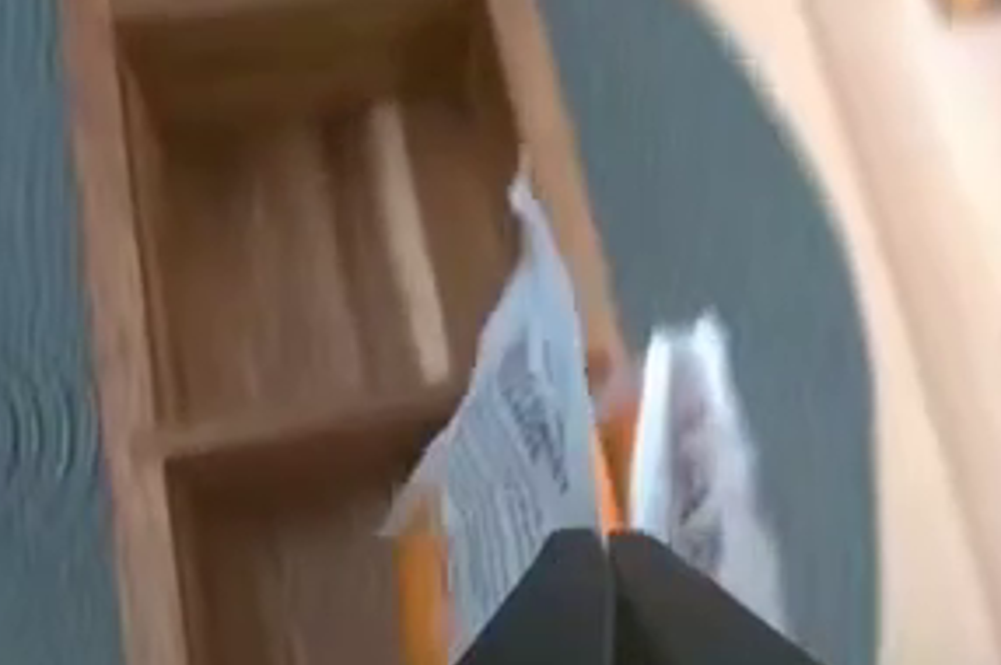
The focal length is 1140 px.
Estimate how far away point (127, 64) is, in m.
0.195
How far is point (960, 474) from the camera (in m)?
0.225
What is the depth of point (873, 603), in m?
0.214
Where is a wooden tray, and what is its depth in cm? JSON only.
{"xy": [313, 89], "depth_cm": 21.4}
